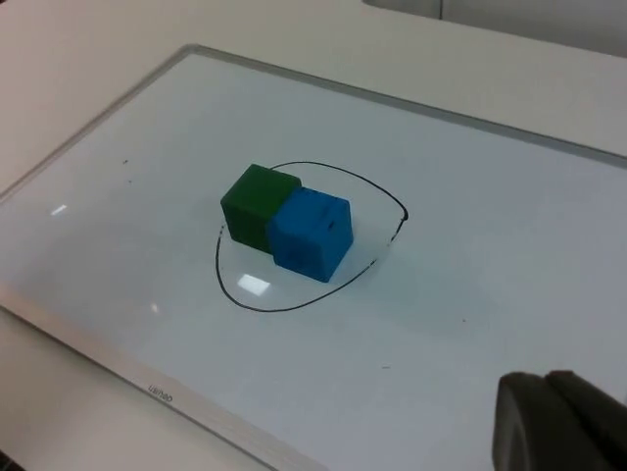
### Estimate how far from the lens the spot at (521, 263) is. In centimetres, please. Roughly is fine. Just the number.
48

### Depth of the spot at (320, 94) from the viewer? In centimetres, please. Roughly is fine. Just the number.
66

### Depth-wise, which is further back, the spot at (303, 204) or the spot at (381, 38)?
spot at (381, 38)

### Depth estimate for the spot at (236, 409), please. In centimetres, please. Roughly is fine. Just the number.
42

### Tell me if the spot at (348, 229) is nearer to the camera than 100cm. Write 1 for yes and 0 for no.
1

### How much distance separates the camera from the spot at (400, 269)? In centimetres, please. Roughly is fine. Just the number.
49

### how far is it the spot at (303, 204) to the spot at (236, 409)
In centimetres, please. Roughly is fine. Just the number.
16

